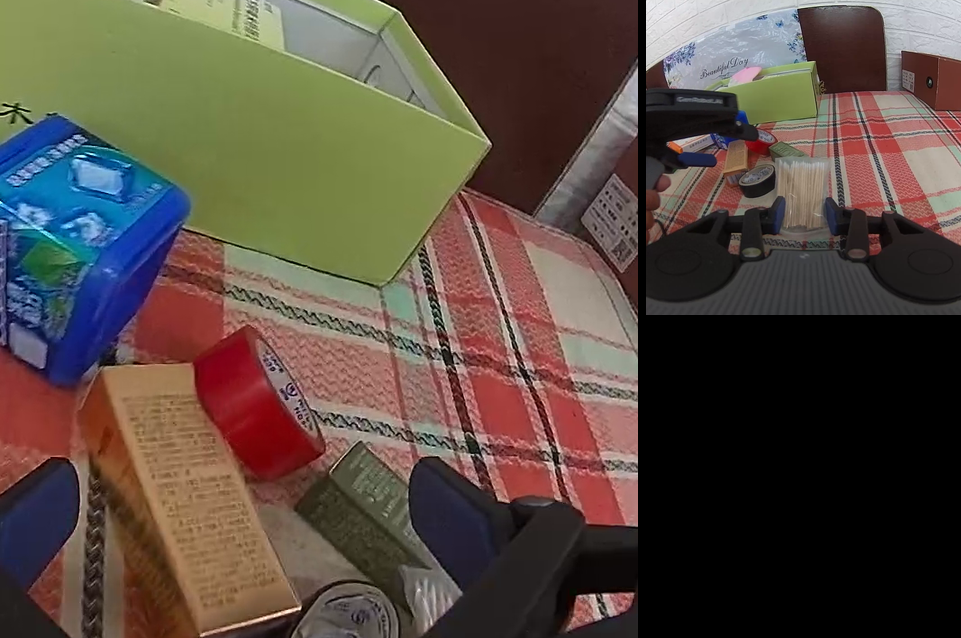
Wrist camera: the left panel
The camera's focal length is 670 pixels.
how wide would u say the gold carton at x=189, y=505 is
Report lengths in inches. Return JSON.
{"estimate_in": 1.4}
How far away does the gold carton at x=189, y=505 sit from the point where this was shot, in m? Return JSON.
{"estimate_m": 0.164}
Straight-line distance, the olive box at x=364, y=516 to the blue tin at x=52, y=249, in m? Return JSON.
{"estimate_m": 0.117}
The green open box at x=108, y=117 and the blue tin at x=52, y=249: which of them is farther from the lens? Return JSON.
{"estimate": "green open box"}
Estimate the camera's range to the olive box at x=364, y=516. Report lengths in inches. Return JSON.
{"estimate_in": 7.5}
